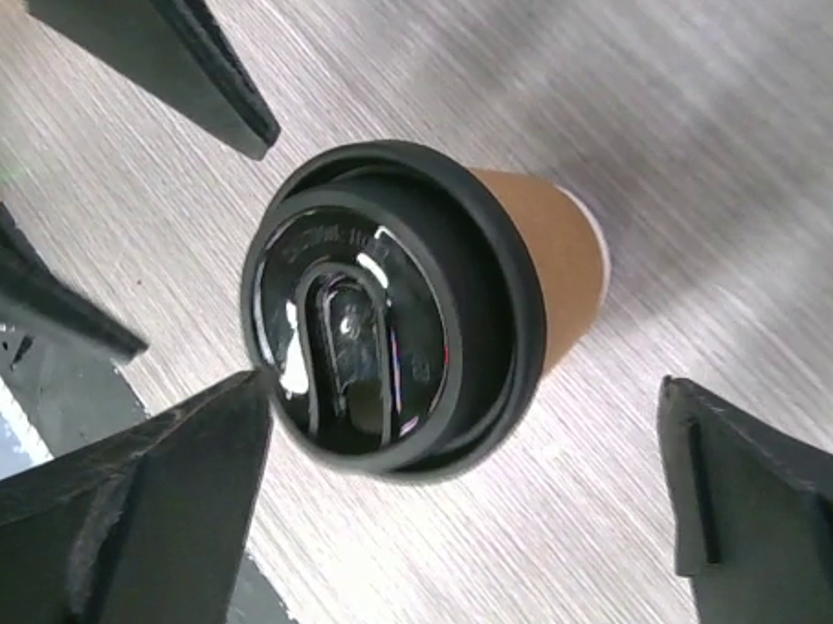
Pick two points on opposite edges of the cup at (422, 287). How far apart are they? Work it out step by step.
True size ≈ 7.6 cm
Endpoints: (370, 474), (457, 165)
Size in pixels = √((457 − 370)² + (474 − 165)²) = 321 px
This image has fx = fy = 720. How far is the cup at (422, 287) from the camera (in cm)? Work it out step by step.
Distance = focal length × true size / size in pixels = 720 × 7.6 / 321 = 17.0 cm
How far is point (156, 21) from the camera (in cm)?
15.8
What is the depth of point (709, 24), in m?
0.215
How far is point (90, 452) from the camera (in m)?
0.097
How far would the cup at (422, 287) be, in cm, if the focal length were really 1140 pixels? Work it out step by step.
Distance = focal length × true size / size in pixels = 1140 × 7.6 / 321 = 27.0 cm
